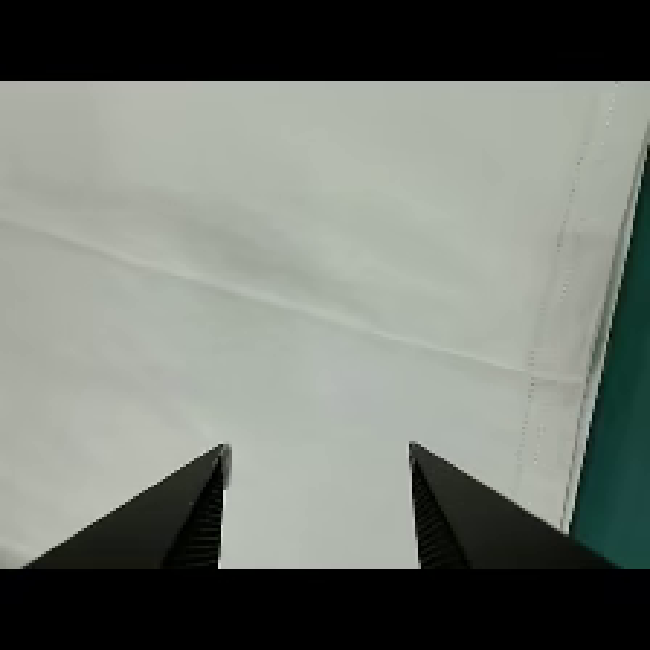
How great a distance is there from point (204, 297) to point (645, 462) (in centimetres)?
20.3

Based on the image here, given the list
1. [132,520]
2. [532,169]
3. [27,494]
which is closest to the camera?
[132,520]

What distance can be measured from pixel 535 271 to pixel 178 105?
0.557 ft

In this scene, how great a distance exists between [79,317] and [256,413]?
0.10 m

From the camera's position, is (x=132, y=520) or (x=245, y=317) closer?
(x=132, y=520)

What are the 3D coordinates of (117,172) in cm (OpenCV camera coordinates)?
(-7.8, -8.9, 31.4)

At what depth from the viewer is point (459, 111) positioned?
0.26m

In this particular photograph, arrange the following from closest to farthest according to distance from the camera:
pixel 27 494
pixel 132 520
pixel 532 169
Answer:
pixel 132 520
pixel 532 169
pixel 27 494

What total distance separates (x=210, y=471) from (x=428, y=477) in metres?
0.05

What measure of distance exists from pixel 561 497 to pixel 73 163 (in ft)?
0.89

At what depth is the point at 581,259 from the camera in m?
0.26

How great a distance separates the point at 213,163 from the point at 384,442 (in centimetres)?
14.8

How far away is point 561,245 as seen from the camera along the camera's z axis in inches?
10.35

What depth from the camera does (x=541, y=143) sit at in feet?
0.84

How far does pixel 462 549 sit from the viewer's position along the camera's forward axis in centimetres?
12.2

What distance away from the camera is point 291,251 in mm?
297

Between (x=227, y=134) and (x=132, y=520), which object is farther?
(x=227, y=134)

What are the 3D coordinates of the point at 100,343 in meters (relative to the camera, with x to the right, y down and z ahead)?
(-0.093, -0.009, 0.338)

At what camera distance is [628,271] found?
258 millimetres

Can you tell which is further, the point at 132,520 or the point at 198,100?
the point at 198,100

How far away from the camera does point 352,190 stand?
283 millimetres

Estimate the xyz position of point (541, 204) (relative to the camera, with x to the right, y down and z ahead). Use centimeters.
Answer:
(10.2, -6.2, 26.2)

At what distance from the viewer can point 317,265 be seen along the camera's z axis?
0.29m
